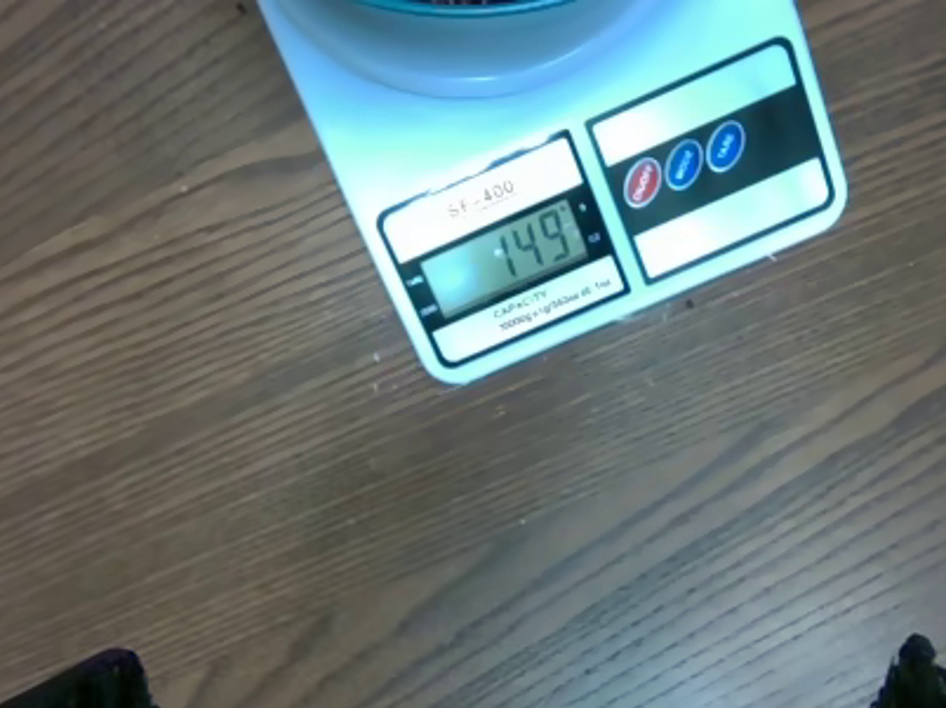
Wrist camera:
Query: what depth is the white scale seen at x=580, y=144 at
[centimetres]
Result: 24.4 centimetres
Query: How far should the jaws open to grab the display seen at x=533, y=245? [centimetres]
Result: 2.1 centimetres
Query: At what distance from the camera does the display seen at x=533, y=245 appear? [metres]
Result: 0.252 metres
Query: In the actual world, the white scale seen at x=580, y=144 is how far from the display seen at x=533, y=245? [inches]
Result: 1.4 inches
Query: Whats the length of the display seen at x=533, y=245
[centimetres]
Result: 5.2 centimetres
